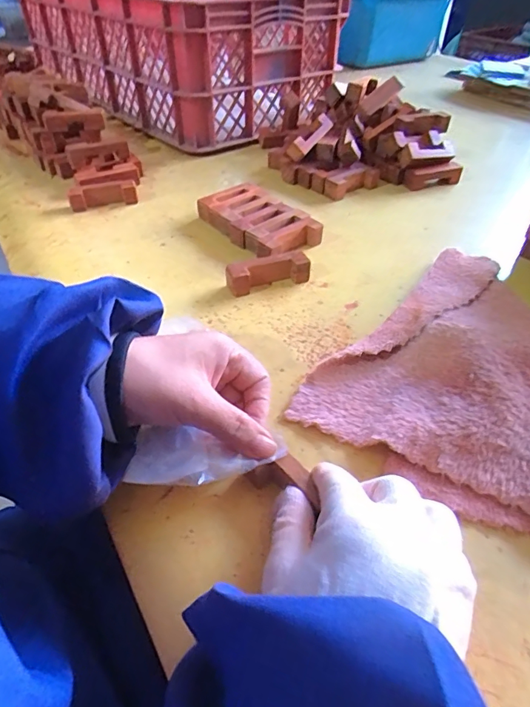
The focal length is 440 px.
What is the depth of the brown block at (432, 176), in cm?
57.2
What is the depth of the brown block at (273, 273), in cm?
41.0
